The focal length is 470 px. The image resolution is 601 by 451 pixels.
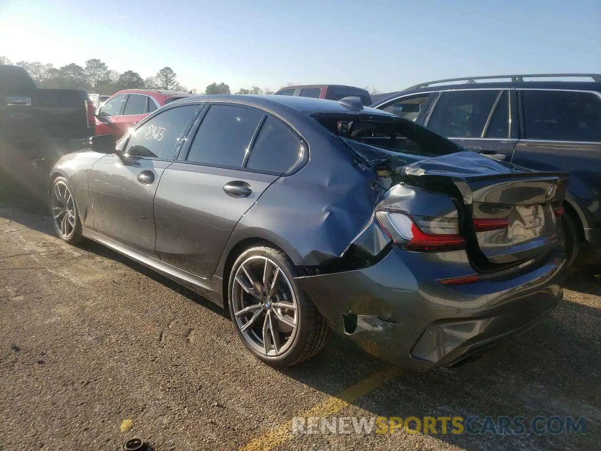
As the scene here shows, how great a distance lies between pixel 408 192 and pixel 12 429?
221 cm

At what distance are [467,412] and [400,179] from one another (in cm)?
127

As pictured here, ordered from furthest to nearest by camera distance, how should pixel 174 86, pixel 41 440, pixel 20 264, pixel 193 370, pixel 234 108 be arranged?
pixel 174 86
pixel 20 264
pixel 234 108
pixel 193 370
pixel 41 440

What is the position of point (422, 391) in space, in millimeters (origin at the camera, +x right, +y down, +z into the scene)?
(684, 935, 2654)

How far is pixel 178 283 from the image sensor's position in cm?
380

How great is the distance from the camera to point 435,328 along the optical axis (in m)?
2.22

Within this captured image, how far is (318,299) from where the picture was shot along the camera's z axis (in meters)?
2.51

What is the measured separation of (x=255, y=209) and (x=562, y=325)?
8.19ft

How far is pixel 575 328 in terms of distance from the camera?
3.49m

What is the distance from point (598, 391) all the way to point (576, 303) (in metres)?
1.43

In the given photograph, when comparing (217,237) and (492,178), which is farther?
(217,237)

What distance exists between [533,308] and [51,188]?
487 cm

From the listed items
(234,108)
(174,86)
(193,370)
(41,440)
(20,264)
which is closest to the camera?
(41,440)

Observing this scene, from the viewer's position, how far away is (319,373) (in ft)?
9.27

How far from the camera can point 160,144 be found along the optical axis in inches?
151

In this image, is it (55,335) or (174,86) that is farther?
(174,86)

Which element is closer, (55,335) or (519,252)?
(519,252)

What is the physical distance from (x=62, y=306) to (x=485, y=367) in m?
3.05

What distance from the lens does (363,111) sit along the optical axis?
3391 millimetres

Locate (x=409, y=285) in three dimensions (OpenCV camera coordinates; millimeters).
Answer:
(508, 277, 2197)

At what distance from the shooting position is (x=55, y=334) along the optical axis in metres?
3.16

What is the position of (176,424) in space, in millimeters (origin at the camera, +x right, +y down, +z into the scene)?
(-610, 976, 2318)

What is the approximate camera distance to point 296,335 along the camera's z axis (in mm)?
2660
